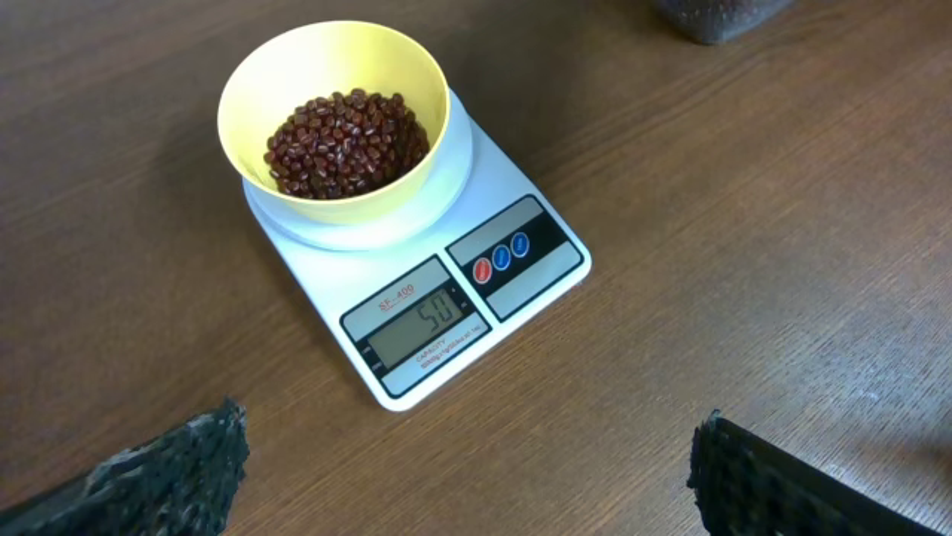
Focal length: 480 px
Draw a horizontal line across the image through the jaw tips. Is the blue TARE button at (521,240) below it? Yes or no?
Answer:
No.
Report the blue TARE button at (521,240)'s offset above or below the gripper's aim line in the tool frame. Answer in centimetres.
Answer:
Down: 4.3 cm.
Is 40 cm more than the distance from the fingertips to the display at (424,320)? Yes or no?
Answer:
Yes.
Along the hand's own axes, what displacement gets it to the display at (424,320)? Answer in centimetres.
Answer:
Left: 2.9 cm, down: 7.6 cm, forward: 16.4 cm.
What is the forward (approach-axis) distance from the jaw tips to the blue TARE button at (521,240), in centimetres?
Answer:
Around 20.4 cm.
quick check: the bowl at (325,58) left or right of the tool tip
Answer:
Left.
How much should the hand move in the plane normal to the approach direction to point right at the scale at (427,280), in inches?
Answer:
Left: 1.1 in, down: 2.3 in.
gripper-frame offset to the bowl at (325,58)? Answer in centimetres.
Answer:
Left: 9.0 cm, up: 5.9 cm, forward: 24.0 cm.
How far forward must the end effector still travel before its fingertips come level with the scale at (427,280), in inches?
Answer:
Around 7.1 in.
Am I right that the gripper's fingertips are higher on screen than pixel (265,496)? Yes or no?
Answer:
Yes.
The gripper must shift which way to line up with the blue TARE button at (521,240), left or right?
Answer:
Right.
